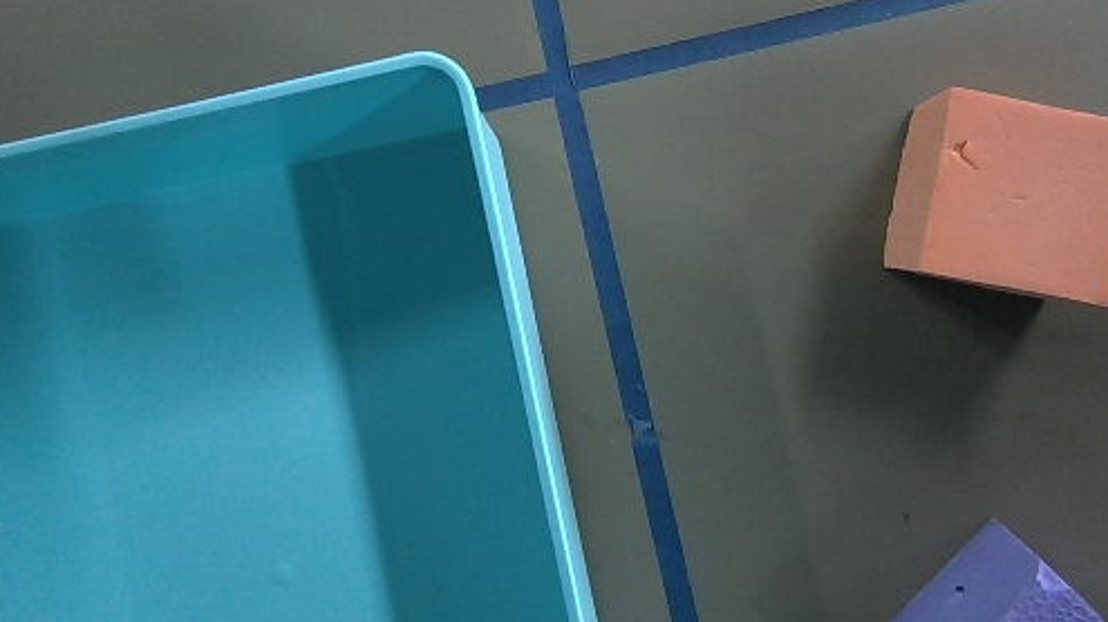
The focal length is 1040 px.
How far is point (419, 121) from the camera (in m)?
0.367
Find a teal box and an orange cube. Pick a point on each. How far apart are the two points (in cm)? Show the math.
Teal box: pixel (238, 466), depth ~ 38.9 cm
Orange cube: pixel (1015, 186), depth ~ 33.1 cm
Gap across the image ~ 28.8 cm
Depth gap = 38.9 - 33.1 = 5.8 cm
Straight-line distance = sqrt(gap across the image**2 + depth gap**2) = sqrt(28.8**2 + 5.8**2) = 29.4 cm
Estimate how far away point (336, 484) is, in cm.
38.8
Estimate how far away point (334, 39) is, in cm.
39.6
